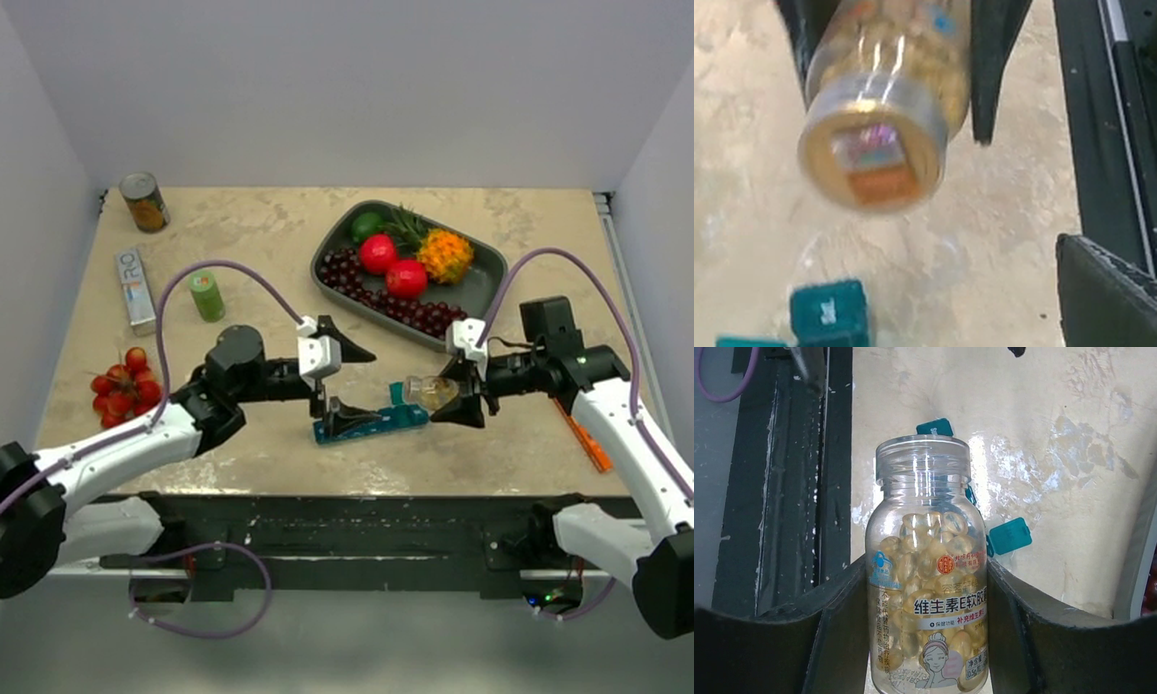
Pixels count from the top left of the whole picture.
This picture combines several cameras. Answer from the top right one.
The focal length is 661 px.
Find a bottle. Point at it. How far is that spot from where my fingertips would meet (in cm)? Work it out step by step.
Where the fingertips would meet: pixel (862, 254), depth: about 14.8 cm
Bottle: pixel (880, 99), depth: about 16.9 cm
Forward = object depth - fingertip depth = 16.9 - 14.8 = 2.1 cm
Right of the fingertips: about 0.3 cm
Down from the fingertips: about -3.6 cm
Distance = sqrt(forward^2 + right^2 + down^2) = sqrt(2.1^2 + 0.3^2 + (-3.6)^2) = 4.2 cm
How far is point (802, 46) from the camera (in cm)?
21.6
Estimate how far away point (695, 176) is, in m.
0.434
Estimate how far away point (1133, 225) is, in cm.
39.4
